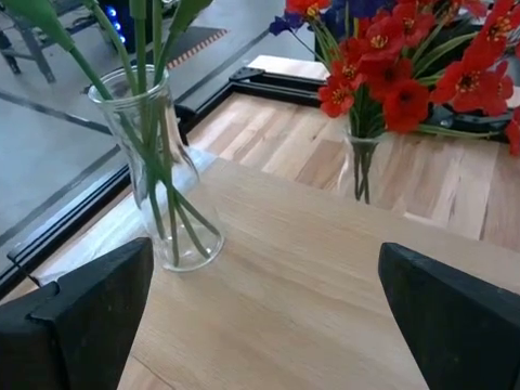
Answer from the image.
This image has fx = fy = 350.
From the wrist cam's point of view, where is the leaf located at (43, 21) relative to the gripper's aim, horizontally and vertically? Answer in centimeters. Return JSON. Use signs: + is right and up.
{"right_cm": -10.5, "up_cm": 7.8}
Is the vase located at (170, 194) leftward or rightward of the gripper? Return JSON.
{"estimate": "left"}
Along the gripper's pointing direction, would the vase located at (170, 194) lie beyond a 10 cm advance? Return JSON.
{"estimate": true}
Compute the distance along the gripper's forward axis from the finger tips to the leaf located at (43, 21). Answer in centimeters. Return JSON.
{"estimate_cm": 9.1}
